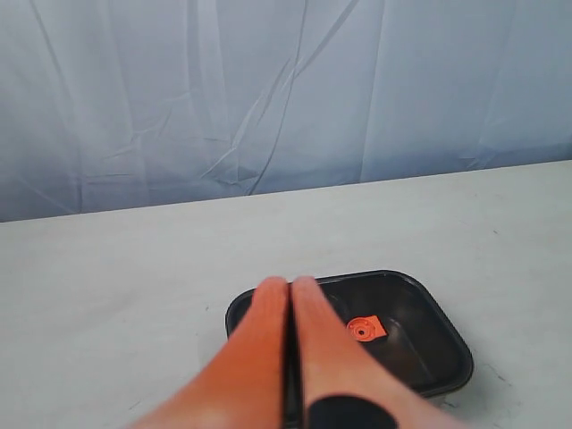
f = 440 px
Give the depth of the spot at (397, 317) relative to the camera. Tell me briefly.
Estimated at 50.8 centimeters.
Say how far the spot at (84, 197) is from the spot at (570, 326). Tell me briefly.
Just about 72.1 centimeters.
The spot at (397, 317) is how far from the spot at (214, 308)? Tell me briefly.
Looks like 21.6 centimeters.
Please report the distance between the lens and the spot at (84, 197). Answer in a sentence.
I'd say 72.9 centimeters.
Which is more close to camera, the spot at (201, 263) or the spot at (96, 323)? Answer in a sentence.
It's the spot at (96, 323).
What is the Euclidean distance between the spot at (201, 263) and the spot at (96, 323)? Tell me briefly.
Close to 14.9 centimeters.
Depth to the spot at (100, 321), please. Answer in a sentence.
It's roughly 51.2 centimeters from the lens.
